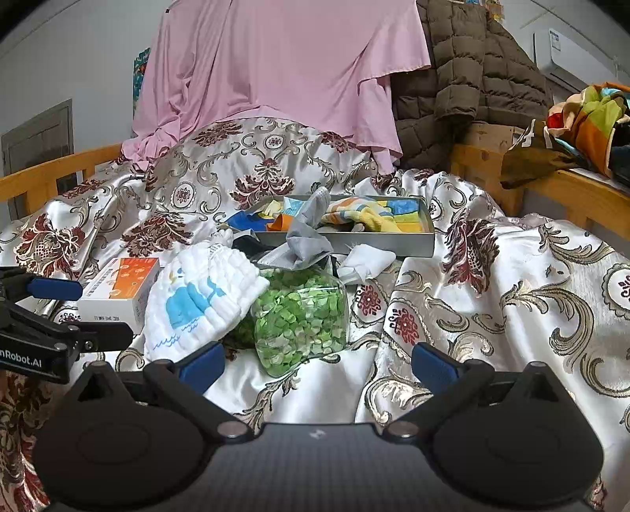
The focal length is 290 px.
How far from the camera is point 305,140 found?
0.749 m

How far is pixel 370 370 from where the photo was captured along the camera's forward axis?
0.243 metres

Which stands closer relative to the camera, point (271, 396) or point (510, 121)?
point (271, 396)

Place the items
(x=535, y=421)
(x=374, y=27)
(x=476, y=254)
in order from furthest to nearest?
1. (x=374, y=27)
2. (x=476, y=254)
3. (x=535, y=421)

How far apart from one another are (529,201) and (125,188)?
2.738 ft

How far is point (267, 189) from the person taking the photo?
0.706 meters

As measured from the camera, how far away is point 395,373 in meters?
0.233

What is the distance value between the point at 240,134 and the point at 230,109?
41.9cm

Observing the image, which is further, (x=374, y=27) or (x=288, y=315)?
(x=374, y=27)

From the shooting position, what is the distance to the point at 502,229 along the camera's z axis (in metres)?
0.332

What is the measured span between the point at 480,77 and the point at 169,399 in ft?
2.855

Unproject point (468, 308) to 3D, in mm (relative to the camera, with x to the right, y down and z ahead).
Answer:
(182, 43, 321)

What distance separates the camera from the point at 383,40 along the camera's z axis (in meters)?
0.724

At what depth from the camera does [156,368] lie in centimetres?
8.1

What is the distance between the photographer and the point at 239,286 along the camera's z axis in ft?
0.786

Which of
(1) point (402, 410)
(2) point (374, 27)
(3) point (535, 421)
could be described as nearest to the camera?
(3) point (535, 421)

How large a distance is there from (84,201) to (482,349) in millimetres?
694

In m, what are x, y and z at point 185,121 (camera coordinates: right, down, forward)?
(-0.550, -0.627, 1.000)

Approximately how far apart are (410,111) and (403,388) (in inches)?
33.94

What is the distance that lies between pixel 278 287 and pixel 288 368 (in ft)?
0.256

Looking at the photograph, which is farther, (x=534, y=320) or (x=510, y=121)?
(x=510, y=121)

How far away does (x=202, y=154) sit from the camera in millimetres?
712

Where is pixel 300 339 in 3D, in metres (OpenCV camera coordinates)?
(-0.017, 0.061, 0.266)
